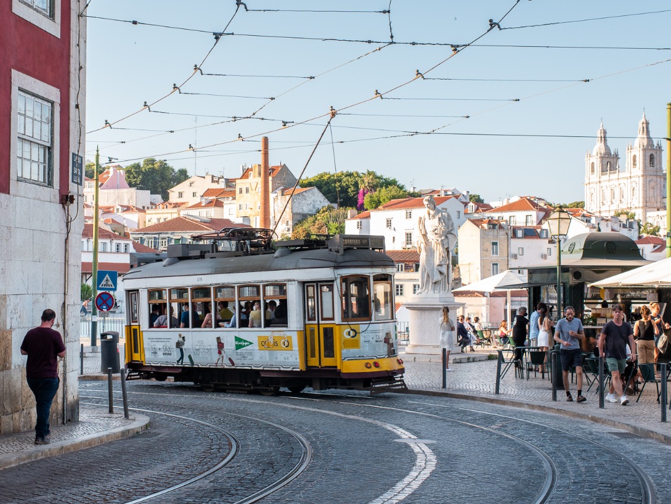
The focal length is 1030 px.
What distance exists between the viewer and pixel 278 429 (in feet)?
47.6

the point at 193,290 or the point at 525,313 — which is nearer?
the point at 193,290

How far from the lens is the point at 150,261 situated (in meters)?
24.8

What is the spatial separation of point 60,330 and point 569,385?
32.9ft

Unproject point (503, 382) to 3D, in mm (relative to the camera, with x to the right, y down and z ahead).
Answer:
(3642, 2830, 22517)

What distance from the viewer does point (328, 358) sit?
19388 mm

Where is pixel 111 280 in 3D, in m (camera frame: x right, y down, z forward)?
(-6.14, 0.78, 27.88)

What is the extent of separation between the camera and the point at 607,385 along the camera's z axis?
69.0ft

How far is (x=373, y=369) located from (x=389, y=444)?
6.76 m

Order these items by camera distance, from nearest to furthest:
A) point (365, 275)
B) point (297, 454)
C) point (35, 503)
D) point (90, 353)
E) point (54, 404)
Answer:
point (35, 503) < point (297, 454) < point (54, 404) < point (365, 275) < point (90, 353)

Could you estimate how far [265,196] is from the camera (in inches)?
2670

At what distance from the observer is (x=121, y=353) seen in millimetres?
31876

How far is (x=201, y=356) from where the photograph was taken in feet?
71.2

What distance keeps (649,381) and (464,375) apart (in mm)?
7410

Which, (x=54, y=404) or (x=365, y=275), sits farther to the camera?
(x=365, y=275)

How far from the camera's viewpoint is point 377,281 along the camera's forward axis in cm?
1975

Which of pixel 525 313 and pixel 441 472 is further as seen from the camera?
pixel 525 313

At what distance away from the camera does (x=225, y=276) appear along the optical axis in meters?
20.9

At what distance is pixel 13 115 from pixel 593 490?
8754 mm

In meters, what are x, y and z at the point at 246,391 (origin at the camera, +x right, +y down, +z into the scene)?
(-1.89, 2.95, 21.70)

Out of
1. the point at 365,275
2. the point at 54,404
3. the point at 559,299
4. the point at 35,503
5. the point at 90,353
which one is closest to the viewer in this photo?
the point at 35,503

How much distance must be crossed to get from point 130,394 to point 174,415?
482 centimetres

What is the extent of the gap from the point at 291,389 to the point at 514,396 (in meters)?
4.79
